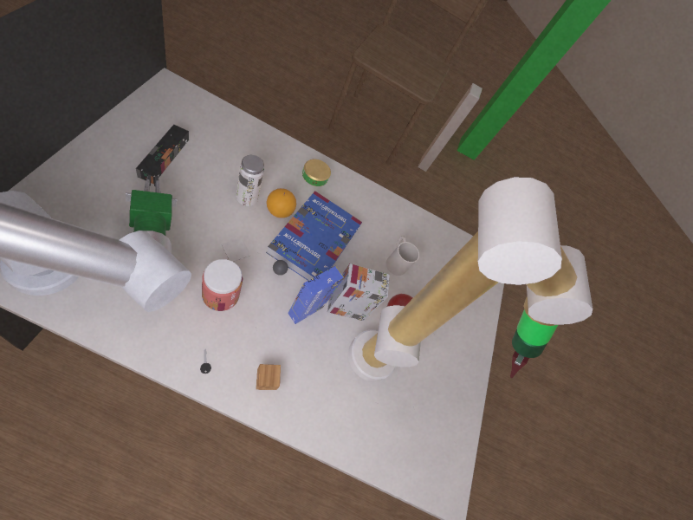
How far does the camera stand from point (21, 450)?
116.3 centimetres

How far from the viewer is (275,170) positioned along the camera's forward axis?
1190 millimetres

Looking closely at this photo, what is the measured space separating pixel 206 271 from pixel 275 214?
28.9 centimetres

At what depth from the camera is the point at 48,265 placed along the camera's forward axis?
0.654m

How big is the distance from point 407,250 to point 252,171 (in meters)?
0.482

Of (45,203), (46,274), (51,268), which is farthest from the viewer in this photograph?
(45,203)

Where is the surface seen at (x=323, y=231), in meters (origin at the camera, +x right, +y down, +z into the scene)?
(-0.064, -0.079, 1.097)

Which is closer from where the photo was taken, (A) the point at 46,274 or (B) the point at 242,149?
(A) the point at 46,274

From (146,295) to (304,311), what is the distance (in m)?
0.336

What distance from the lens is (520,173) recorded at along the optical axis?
2.596m

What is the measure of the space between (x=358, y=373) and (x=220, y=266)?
1.360 feet

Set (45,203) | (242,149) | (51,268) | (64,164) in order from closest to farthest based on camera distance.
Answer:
(51,268) < (45,203) < (64,164) < (242,149)

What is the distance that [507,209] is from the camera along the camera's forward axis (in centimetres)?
47.9

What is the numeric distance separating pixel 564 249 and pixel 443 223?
2.154 feet

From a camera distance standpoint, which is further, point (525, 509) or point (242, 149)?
point (525, 509)

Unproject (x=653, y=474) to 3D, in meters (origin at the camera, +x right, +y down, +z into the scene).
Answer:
(1.422, 0.993, 1.818)

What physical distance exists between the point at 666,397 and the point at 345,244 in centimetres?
209.5

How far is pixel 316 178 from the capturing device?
1179 mm

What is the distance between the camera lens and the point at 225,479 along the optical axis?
1.288 m

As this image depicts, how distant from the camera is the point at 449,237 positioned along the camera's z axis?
1.286m

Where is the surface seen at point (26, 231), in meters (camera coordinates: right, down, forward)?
(-0.504, -0.044, 0.618)

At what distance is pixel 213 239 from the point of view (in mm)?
1017

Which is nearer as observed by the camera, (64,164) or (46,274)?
(46,274)
